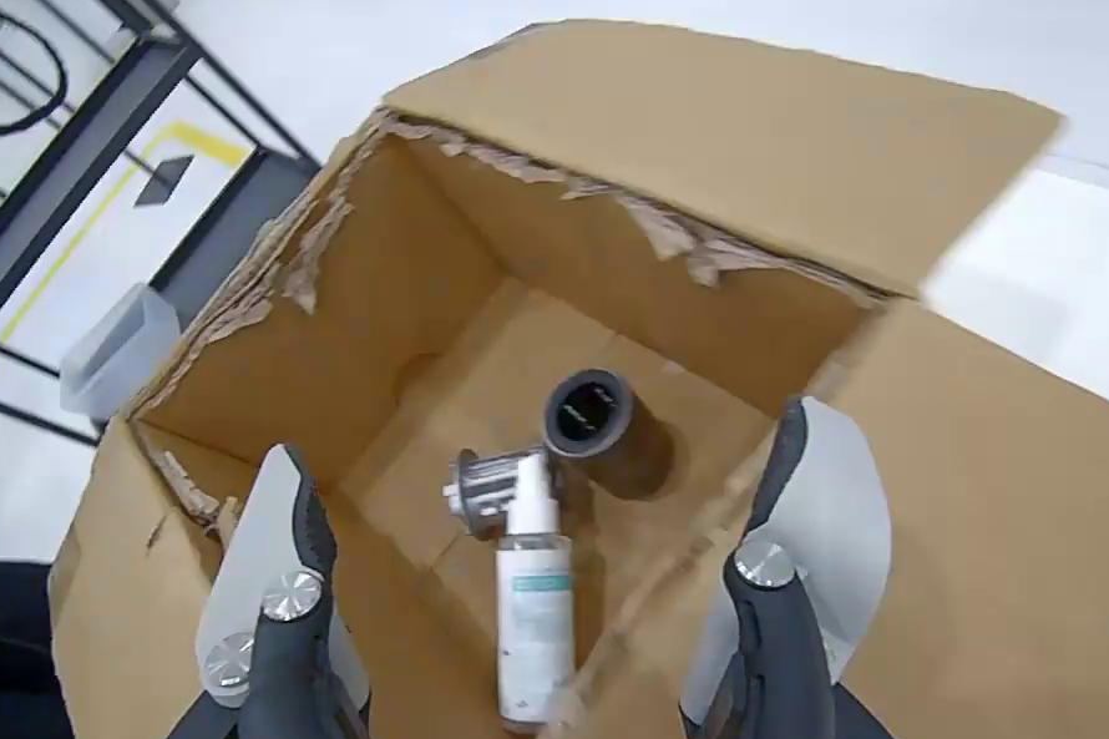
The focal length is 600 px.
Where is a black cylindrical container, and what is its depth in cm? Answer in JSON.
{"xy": [611, 433], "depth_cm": 29.4}
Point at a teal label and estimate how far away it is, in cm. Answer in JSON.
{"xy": [532, 617], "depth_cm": 30.3}
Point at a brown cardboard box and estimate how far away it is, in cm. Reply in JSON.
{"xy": [611, 274], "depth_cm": 31.1}
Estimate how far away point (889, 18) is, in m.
1.254
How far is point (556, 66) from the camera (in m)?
0.302
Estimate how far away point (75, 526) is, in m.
0.317
